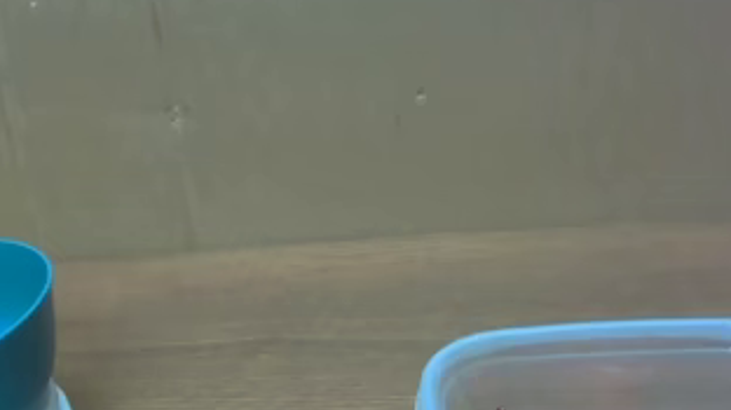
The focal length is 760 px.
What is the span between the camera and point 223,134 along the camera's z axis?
0.605 metres

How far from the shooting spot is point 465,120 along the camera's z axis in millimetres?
600

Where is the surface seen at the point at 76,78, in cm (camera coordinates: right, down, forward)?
(-23.2, -10.3, 58.9)

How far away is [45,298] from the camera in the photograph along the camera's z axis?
0.348m

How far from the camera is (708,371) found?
0.344 metres

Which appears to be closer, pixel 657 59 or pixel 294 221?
pixel 657 59

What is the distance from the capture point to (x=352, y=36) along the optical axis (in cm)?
57.9

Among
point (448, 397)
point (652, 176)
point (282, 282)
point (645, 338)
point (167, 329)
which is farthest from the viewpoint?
point (652, 176)

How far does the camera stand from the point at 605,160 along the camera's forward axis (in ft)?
2.005

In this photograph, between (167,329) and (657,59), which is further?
(657,59)

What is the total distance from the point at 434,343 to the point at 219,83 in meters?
0.263

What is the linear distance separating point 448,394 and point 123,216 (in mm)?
397

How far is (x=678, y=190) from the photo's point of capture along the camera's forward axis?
0.619 m

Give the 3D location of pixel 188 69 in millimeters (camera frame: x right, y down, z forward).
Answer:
(-138, -106, 586)

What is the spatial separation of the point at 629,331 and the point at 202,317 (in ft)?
0.948

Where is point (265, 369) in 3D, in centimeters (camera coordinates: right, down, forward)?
(-6.2, 10.1, 46.3)

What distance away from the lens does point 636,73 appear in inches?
23.18

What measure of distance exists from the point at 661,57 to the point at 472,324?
0.778ft

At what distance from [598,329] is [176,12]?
1.265ft

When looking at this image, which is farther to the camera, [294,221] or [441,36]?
[294,221]

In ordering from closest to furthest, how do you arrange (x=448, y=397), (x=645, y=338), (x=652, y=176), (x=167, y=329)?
1. (x=448, y=397)
2. (x=645, y=338)
3. (x=167, y=329)
4. (x=652, y=176)

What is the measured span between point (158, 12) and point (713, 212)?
0.440 metres

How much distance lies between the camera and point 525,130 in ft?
1.980
